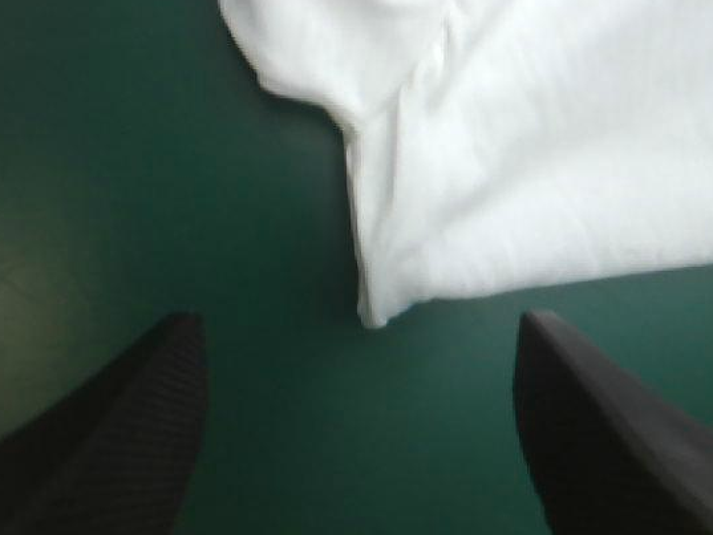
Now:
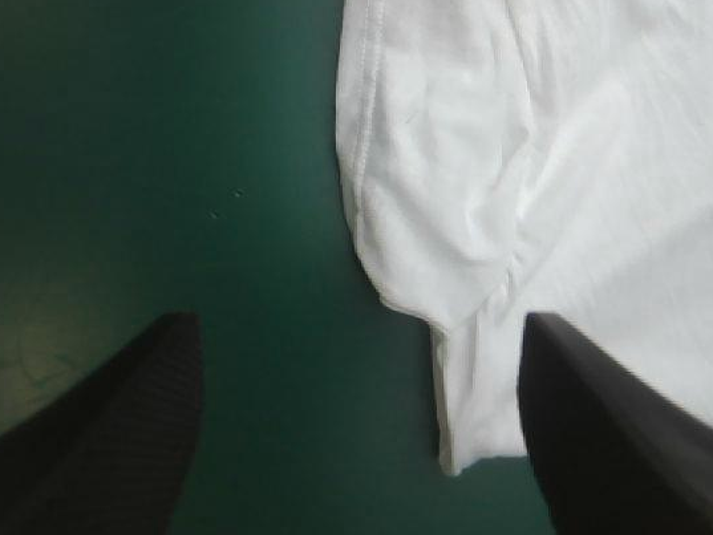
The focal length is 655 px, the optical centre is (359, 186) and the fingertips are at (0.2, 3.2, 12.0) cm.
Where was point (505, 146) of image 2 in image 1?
out of view
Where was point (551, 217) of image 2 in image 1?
out of view
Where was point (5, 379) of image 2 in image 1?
out of view
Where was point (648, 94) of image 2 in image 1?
out of view
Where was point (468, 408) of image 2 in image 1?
[388, 229]
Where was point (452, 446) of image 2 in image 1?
[369, 285]
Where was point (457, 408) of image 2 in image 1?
[373, 230]
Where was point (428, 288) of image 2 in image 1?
[326, 57]
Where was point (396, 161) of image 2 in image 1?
out of view
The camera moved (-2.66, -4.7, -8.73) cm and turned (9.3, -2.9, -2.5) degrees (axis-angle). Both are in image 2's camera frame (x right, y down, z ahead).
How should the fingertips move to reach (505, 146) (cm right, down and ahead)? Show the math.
Match in image 1: out of view, so can't triangulate
Depth by eye ~ 28.6 cm
Right of the camera = (x - centre x) * depth / focal length = (505 - 359) * 28.6 / 655 = 6.4 cm
Down from the camera = (y - centre y) * depth / focal length = (146 - 186) * 28.6 / 655 = -1.7 cm
From the fingertips = (right, down, depth) - fingertips = (6.4, -1.7, 28.6) - (0.2, 3.2, 12.0) = (6.2, -4.9, 16.6) cm
Between the fingers? no
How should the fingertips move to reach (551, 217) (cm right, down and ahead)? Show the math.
Match in image 1: out of view, so can't triangulate
Depth by eye ~ 28.1 cm
Right of the camera = (x - centre x) * depth / focal length = (551 - 359) * 28.1 / 655 = 8.2 cm
Down from the camera = (y - centre y) * depth / focal length = (217 - 186) * 28.1 / 655 = 1.3 cm
From the fingertips = (right, down, depth) - fingertips = (8.2, 1.3, 28.1) - (0.2, 3.2, 12.0) = (8.0, -1.9, 16.1) cm
Between the fingers? no
